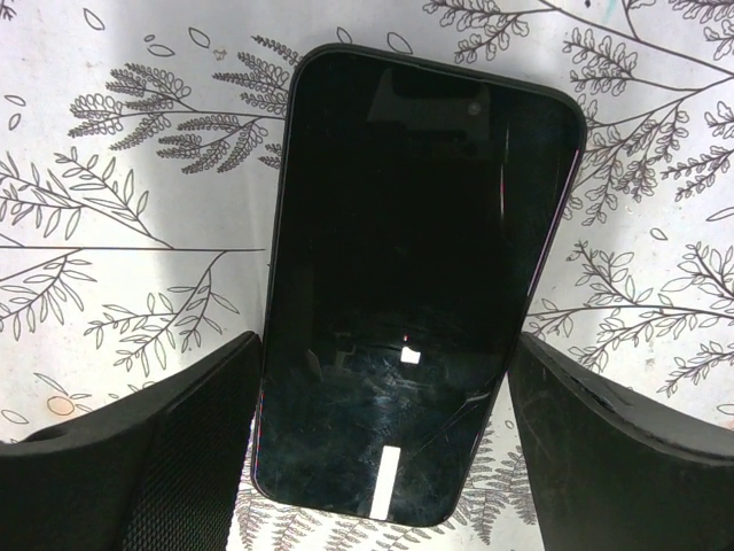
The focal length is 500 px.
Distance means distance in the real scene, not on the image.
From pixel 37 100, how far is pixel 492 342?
13.6 cm

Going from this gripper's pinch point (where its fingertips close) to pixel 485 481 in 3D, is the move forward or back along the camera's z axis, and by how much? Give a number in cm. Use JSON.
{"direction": "forward", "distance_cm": 2.5}

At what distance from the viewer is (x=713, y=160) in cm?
12.5

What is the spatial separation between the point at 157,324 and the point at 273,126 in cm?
7.1

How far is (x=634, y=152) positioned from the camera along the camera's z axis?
126 millimetres

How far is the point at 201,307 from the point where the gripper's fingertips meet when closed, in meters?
0.056

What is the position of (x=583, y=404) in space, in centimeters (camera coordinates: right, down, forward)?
(3.9, 2.3, 8.8)

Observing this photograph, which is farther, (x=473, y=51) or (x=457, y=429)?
(x=457, y=429)

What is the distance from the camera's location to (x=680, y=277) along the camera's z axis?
0.139m

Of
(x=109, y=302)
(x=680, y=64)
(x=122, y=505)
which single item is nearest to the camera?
(x=122, y=505)

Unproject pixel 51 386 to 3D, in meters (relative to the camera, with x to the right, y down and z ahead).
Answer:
(-0.103, 0.036, 0.164)

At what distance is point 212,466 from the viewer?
4.11 inches

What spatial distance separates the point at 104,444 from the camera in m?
0.068

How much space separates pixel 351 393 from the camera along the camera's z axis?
0.503 feet

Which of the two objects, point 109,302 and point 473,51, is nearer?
point 473,51

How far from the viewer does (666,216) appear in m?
0.132

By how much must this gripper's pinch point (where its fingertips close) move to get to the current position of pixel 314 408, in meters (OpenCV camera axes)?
(-0.022, 0.022, 0.008)

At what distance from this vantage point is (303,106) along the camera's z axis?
0.397ft

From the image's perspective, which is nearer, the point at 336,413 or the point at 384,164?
the point at 384,164

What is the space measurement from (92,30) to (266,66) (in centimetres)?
4.2

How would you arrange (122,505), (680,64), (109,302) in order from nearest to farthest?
(122,505) < (680,64) < (109,302)

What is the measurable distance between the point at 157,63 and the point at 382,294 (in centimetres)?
8.1

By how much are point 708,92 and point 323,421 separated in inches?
5.53

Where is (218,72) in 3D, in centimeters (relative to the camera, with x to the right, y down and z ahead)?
(-3.6, -4.9, 12.3)

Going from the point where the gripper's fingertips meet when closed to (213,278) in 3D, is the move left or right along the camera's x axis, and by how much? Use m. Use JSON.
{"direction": "left", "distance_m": 0.050}

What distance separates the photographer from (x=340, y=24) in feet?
0.385

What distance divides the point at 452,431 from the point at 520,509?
0.172ft
